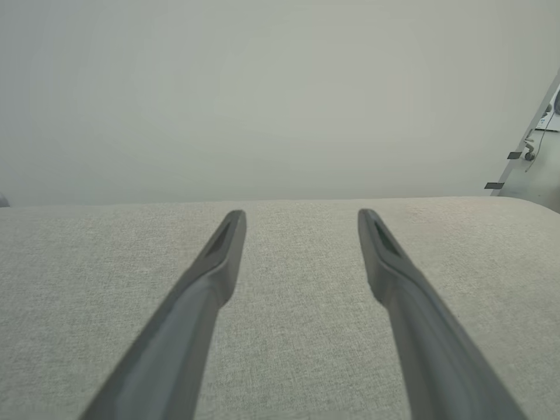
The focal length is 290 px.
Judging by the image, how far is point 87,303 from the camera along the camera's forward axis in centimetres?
22.2

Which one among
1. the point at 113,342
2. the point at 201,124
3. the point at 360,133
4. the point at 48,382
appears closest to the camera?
the point at 48,382

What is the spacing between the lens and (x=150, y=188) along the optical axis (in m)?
0.59

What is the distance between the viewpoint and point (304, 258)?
29.4 centimetres

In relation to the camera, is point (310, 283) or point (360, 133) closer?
point (310, 283)

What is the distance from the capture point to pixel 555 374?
0.21m

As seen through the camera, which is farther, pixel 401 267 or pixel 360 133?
pixel 360 133

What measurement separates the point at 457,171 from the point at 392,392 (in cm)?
69.5

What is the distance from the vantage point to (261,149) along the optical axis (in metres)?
0.59

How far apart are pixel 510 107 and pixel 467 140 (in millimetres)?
121

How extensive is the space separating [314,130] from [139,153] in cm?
34.8

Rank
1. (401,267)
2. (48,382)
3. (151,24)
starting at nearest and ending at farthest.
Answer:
(401,267) → (48,382) → (151,24)

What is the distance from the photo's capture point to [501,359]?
0.719 ft

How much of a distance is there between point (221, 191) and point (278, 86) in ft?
0.82

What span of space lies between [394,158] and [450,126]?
0.14 meters

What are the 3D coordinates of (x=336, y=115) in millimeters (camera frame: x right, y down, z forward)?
(116, -195, 573)

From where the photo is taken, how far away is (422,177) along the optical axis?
709 mm

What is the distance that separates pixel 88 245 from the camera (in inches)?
10.91

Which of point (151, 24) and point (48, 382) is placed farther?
point (151, 24)

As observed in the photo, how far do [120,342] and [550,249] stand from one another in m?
0.52

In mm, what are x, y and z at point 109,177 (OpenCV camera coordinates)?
(-336, -66, 564)

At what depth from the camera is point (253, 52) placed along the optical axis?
482 millimetres

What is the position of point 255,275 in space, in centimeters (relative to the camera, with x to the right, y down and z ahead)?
(-2.3, 6.0, 26.5)
